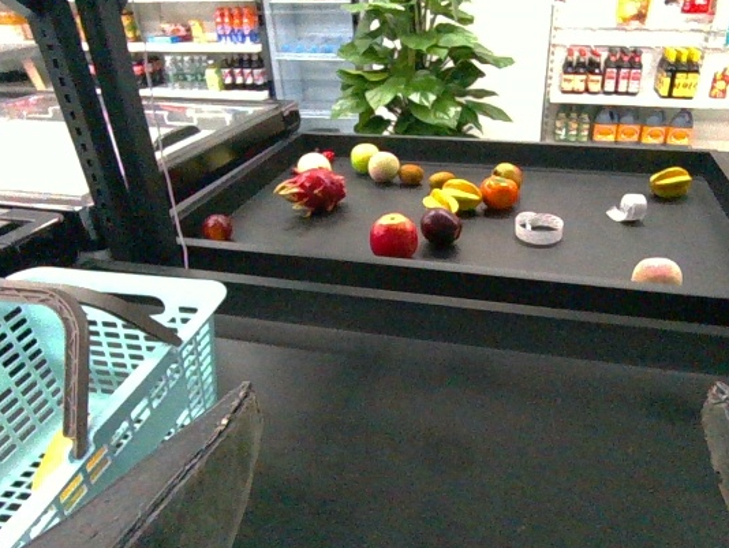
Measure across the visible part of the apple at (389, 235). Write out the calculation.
Real size ~ 9.2 cm
Opposite edges: (370, 235), (417, 235)
Size in pixels = 417 - 370 = 47 px
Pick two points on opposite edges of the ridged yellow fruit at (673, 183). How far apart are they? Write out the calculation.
Real size ~ 9.3 cm
Opposite edges: (650, 183), (691, 183)
Size in pixels = 691 - 650 = 41 px
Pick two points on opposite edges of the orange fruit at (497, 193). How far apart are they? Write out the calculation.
Real size ~ 8.3 cm
Opposite edges: (482, 193), (518, 193)
Size in pixels = 518 - 482 = 36 px
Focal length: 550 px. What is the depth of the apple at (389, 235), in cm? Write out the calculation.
Depth = focal length * real size / size in pixels = 550 * 9.2 / 47 = 107.7 cm
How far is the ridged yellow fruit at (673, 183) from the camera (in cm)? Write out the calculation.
Depth = focal length * real size / size in pixels = 550 * 9.3 / 41 = 124.8 cm
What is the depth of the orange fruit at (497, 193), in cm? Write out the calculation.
Depth = focal length * real size / size in pixels = 550 * 8.3 / 36 = 126.8 cm
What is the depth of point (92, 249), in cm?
97.4
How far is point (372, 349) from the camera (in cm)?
82.3
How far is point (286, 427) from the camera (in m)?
0.691
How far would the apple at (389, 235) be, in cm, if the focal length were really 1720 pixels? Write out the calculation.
Depth = focal length * real size / size in pixels = 1720 * 9.2 / 47 = 336.7 cm
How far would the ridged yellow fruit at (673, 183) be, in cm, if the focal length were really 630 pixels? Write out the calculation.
Depth = focal length * real size / size in pixels = 630 * 9.3 / 41 = 142.9 cm
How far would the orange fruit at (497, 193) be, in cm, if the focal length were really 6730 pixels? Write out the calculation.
Depth = focal length * real size / size in pixels = 6730 * 8.3 / 36 = 1551.6 cm
